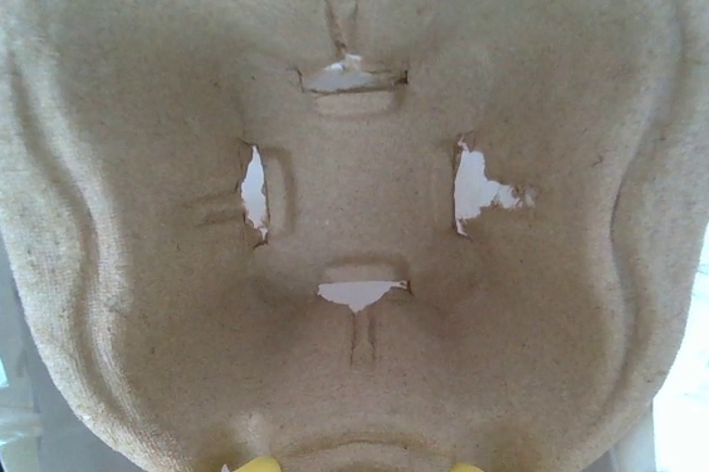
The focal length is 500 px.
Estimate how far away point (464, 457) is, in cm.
9.0
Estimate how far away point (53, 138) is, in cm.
7.4
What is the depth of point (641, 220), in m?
0.07
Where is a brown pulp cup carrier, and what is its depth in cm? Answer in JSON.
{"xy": [358, 186], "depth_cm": 11.7}
